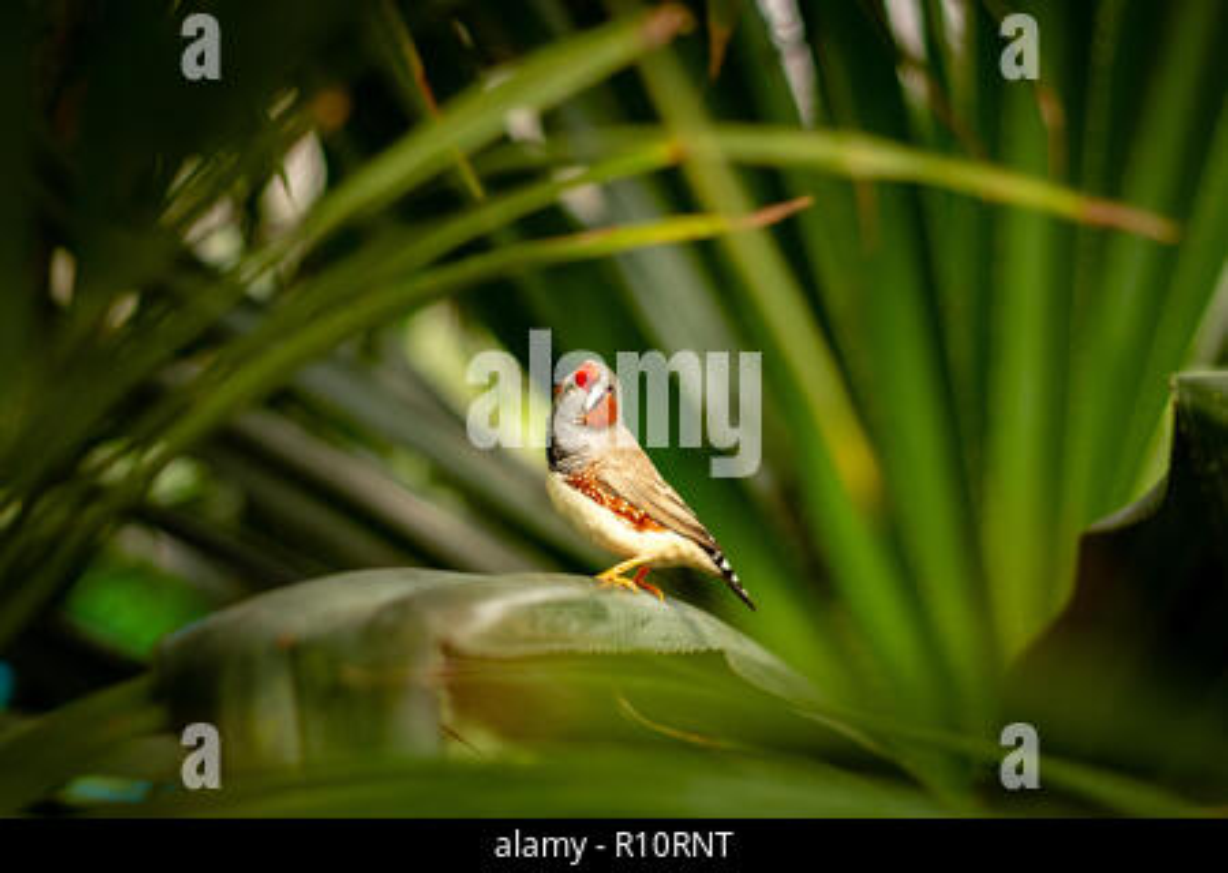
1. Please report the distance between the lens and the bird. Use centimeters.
57.3 cm.
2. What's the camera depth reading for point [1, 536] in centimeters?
44.1 cm.
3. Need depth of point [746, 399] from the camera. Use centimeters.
66.7 cm.
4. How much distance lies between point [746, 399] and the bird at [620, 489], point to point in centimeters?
11.0 cm.
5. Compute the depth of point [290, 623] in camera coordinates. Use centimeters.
41.1 cm.
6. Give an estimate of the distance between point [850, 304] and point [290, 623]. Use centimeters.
32.4 cm.
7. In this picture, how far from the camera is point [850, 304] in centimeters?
67.5 cm.
